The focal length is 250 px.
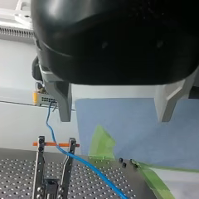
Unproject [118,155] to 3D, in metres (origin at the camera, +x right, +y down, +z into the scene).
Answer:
(0.058, 0.175, 0.784)

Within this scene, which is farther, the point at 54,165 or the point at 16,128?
the point at 16,128

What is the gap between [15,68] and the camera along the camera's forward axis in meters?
1.255

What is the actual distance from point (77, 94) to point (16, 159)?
0.658 metres

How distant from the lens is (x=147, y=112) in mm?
1049

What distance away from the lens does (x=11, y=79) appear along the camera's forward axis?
1.260 metres

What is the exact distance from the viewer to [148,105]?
43.32 inches

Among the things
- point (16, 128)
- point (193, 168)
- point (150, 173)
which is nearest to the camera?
point (150, 173)

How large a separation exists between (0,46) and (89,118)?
61.1 cm

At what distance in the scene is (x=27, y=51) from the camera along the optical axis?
1253 mm

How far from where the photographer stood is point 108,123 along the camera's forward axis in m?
0.946

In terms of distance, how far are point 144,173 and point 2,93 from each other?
75.7 centimetres

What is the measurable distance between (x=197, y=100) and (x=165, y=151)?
47.2 centimetres

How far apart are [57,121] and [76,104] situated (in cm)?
11.3

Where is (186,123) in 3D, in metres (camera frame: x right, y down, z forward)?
(0.338, 0.096, 0.989)

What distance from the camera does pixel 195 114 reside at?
41.90 inches

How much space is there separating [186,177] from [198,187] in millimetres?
51

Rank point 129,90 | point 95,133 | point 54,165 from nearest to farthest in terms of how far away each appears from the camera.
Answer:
point 54,165, point 95,133, point 129,90

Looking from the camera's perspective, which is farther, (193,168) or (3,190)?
(193,168)

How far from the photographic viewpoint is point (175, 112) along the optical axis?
1.069m

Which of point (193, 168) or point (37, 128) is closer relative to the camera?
point (193, 168)

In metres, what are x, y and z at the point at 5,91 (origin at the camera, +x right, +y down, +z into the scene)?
(-0.435, -0.036, 1.160)

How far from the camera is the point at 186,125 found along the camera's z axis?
981 millimetres
